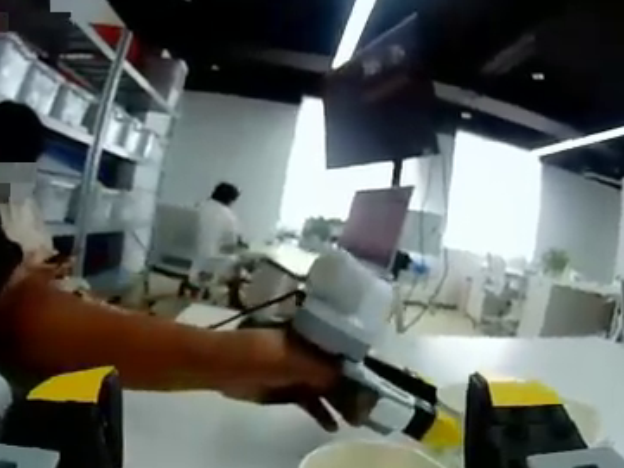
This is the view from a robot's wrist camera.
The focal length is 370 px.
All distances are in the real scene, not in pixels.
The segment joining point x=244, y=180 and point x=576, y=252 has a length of 5.73 m.
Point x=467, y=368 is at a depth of 0.61 m.
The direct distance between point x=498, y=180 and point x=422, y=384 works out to 5.82 m.
